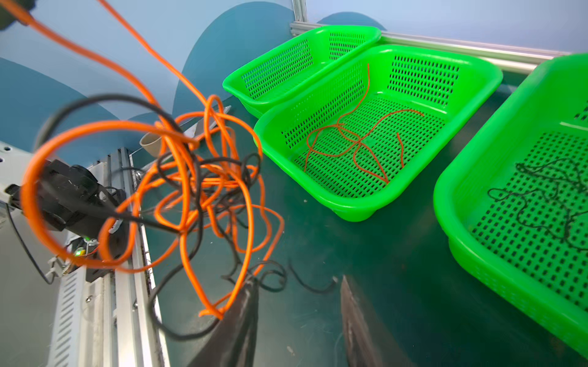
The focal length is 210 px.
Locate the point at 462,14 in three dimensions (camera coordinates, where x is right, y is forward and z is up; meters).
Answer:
(0.357, 0.434, 0.311)

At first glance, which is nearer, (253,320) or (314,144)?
(253,320)

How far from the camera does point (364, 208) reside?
0.232 meters

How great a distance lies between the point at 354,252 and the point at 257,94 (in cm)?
50.5

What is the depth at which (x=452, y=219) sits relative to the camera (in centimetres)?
19.7

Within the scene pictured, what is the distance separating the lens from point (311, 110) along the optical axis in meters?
0.443

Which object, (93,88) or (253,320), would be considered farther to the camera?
(93,88)

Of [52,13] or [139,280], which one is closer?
[139,280]

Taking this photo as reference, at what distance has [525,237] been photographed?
25.5 cm

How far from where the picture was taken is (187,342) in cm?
26.7

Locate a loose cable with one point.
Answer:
(356, 142)

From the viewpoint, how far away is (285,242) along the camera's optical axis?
32.8 centimetres

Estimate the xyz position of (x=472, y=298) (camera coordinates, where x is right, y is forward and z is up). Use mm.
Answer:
(203, 234, -134)

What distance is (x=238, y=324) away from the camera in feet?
0.221

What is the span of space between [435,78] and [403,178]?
0.958 feet

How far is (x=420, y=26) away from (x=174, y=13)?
655 mm

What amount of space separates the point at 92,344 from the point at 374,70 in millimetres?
687

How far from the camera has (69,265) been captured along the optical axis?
0.379m
